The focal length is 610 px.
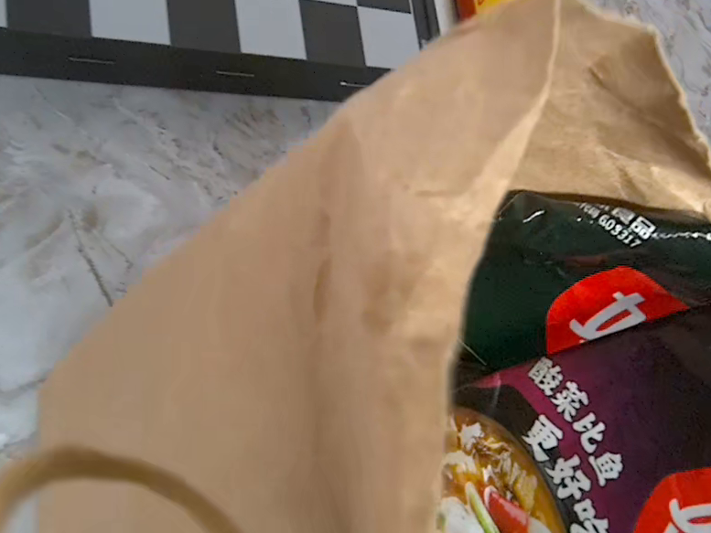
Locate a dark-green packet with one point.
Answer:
[574,250]

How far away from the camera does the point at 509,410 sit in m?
0.21

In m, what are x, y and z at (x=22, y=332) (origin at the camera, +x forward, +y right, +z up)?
(0.317, -0.171, -0.033)

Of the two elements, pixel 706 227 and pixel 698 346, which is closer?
pixel 706 227

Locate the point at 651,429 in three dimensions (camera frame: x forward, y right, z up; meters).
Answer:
(0.182, 0.091, -0.047)

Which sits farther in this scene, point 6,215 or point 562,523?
point 6,215

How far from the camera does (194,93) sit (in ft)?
1.28

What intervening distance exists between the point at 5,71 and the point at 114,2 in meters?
0.07

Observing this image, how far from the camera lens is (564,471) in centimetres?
19.7

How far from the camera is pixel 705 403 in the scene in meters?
0.17

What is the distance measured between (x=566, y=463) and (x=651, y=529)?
3.1cm

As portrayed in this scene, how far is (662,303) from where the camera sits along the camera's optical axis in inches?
7.05

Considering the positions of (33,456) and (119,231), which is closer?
(33,456)

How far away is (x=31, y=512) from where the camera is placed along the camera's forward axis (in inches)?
11.54

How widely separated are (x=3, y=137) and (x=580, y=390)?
0.32m

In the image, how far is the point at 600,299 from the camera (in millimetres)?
185

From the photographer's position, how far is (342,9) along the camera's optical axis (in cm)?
40.0
